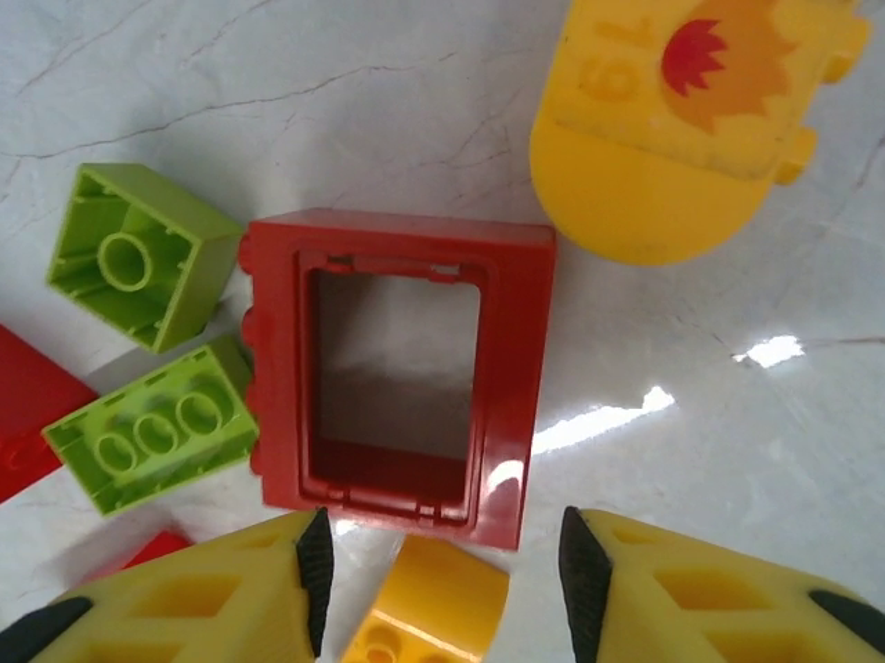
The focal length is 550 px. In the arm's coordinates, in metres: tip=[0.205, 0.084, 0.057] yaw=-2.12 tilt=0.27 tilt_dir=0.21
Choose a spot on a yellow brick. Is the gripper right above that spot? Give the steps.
Yellow brick: pixel (422, 608)
Going straight down, the gripper lands at: (460, 484)
Error right in the picture ≈ -0.013 m
Error up in the picture ≈ -0.048 m
Picture right, in the arm's axes = (cos(yaw), sin(yaw)) = (cos(-2.12), sin(-2.12)) = (-0.522, -0.853)
Picture up, in the arm's axes = (-sin(yaw), cos(yaw)) = (0.853, -0.522)
Move = error right · picture right + error up · picture up = -0.013 · (-0.522, -0.853) + (-0.048) · (0.853, -0.522) = (-0.034, 0.036) m
Goal = tip + move = (0.205, 0.084) + (-0.034, 0.036) = (0.171, 0.120) m
Distance to move = √((-0.034)² + 0.036²) = 0.050 m
Lined up (within 0.02 m)? 0.050 ≥ 0.02, so no
